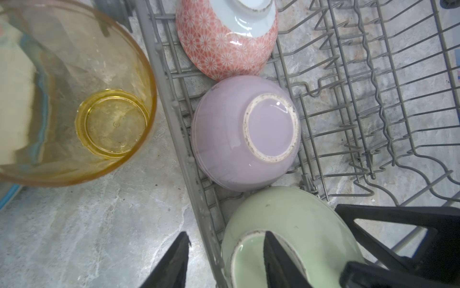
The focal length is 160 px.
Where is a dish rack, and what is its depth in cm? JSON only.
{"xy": [361, 63], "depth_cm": 28.1}
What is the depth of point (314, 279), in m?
0.097
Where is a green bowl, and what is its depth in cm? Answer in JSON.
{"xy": [315, 237], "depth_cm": 10.8}
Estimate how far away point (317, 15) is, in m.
0.252
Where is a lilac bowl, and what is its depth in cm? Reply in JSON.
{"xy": [245, 123], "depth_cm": 12.0}
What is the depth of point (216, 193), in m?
0.188
